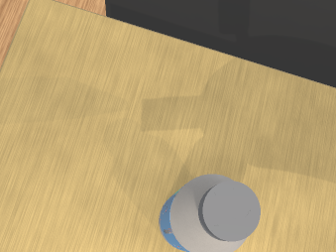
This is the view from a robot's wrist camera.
The scene depth at the bottle @ x=216, y=214 is 20 centimetres.
The spot at pixel x=323, y=101 has a depth from the camera of 39 centimetres.
The real-world distance between the bottle @ x=216, y=214 and the spot at pixel x=323, y=101 is approximately 24 centimetres.
Measured point to point, the spot at pixel x=104, y=129 and the spot at pixel x=125, y=116 are 2 centimetres apart.
When the spot at pixel x=295, y=37 and the spot at pixel x=104, y=129 are compared by distance to the camera, the closer is the spot at pixel x=104, y=129.
Of the spot at pixel x=125, y=116 and the spot at pixel x=293, y=42, nearest the camera position is the spot at pixel x=125, y=116.
The distance from the camera to the spot at pixel x=16, y=236 comes out to 33 centimetres.
